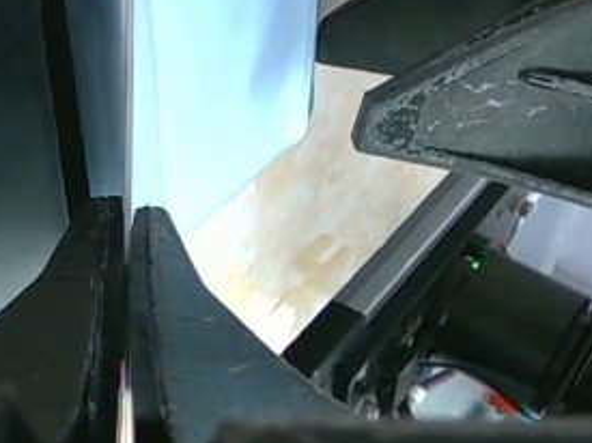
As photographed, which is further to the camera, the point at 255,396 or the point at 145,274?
the point at 145,274

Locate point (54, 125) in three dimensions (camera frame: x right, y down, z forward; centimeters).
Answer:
(-4.1, -1.6, 15.2)

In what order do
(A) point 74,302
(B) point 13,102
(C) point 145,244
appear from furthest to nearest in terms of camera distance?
(B) point 13,102, (C) point 145,244, (A) point 74,302

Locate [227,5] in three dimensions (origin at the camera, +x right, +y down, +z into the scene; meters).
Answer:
(-0.013, -0.042, 0.177)

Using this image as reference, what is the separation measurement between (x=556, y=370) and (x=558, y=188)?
0.255 metres

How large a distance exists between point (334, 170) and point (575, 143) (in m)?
0.115

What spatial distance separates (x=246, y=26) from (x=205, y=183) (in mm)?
36

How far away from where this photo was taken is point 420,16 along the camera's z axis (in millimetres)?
239

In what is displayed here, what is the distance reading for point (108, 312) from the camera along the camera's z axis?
0.330 ft

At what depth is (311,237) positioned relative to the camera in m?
0.321

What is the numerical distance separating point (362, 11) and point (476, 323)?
0.834 ft

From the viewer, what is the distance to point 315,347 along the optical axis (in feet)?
1.288

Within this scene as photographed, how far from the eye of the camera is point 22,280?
0.160 m

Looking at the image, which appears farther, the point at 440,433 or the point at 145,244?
the point at 145,244

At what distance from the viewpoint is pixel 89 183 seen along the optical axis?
0.167 metres

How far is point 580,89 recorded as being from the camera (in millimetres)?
195

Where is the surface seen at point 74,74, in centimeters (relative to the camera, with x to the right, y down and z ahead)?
(-3.7, -2.5, 15.2)

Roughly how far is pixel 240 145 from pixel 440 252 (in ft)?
0.889

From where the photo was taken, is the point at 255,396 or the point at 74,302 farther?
the point at 74,302

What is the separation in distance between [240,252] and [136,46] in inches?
4.90

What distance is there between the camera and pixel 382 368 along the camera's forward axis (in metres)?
0.443

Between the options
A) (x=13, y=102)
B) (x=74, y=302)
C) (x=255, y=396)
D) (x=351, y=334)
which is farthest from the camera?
(x=351, y=334)

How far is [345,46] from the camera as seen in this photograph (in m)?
0.240
